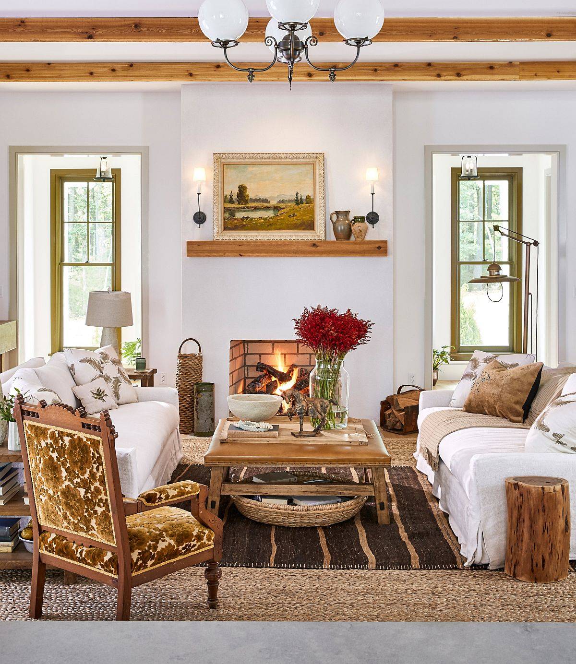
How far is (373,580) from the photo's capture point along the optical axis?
284cm

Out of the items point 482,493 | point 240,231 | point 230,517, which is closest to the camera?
point 482,493

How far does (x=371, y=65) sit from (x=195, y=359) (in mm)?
2963

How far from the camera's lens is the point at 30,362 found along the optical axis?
13.9ft

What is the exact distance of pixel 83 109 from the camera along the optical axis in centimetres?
607

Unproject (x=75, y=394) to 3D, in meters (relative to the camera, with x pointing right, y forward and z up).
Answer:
(-1.36, 4.14, -0.40)

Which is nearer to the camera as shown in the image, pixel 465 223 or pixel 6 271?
pixel 6 271

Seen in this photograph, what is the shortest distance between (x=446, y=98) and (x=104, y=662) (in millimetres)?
6155

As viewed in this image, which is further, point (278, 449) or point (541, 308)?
point (541, 308)

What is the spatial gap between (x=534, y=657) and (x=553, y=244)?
23.1 feet

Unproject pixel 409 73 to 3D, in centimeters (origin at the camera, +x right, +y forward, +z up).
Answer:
(106, 560, 224)

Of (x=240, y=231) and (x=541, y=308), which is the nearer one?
(x=240, y=231)

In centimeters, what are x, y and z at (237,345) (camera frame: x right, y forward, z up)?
(-47, 602, -13)

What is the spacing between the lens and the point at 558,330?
6105 millimetres

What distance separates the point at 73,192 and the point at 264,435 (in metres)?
5.20

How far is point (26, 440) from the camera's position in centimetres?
235

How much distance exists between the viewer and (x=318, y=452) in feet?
10.9

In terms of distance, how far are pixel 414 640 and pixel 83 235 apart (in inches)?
298

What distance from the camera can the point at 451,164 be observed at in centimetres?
789

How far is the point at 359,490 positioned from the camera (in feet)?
11.2

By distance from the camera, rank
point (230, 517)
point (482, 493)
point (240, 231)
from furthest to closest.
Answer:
point (240, 231), point (230, 517), point (482, 493)

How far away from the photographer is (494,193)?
792 centimetres

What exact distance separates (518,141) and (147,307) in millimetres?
3815
